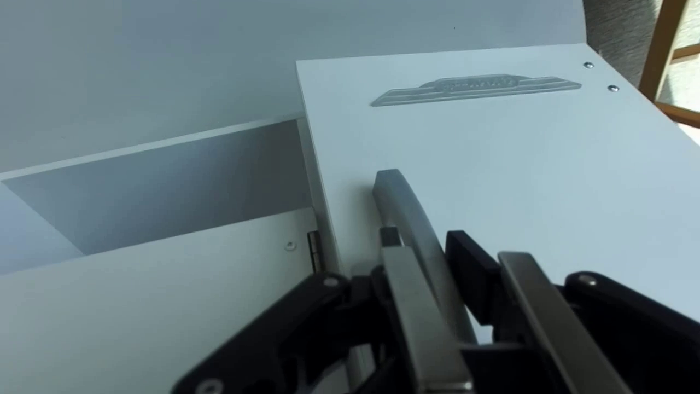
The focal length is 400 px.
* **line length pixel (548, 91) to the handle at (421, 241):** 18.7 cm.
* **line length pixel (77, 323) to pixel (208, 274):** 7.5 cm.
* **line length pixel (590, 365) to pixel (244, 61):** 35.5 cm.
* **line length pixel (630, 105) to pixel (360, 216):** 21.6 cm.
